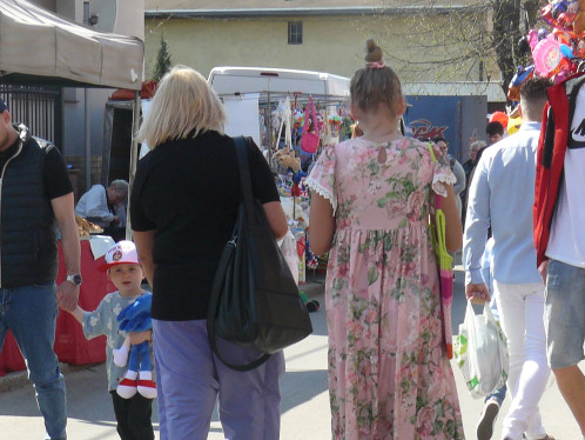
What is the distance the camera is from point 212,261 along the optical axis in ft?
16.7

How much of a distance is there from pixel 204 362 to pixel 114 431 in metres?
2.77

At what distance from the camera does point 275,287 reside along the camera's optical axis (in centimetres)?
496

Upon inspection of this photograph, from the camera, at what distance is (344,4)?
42.8 meters

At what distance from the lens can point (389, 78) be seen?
4.76m

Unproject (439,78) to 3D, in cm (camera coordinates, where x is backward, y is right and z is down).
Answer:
(-2835, 323, -309)

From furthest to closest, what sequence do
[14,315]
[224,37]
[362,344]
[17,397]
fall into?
[224,37] → [17,397] → [14,315] → [362,344]

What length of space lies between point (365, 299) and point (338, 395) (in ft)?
1.23

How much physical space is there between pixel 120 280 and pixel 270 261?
163 centimetres

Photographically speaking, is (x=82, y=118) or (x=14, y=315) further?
(x=82, y=118)

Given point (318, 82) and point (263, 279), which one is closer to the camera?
point (263, 279)

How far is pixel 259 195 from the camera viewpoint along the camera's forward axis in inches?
200

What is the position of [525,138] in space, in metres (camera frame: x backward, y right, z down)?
(-6.60, 1.20, -0.42)

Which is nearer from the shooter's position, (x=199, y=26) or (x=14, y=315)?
(x=14, y=315)

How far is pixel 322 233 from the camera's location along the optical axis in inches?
187

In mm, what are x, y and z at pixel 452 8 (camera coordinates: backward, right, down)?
(-26864, 3319, -4355)

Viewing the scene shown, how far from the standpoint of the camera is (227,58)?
145ft

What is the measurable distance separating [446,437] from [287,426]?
3.09 m

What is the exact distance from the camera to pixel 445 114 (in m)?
26.3

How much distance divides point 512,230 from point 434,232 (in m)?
1.88

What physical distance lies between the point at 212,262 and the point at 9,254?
1.66m

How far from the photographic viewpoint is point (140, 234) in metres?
5.17

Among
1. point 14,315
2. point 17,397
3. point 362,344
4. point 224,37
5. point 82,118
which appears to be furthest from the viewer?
point 224,37
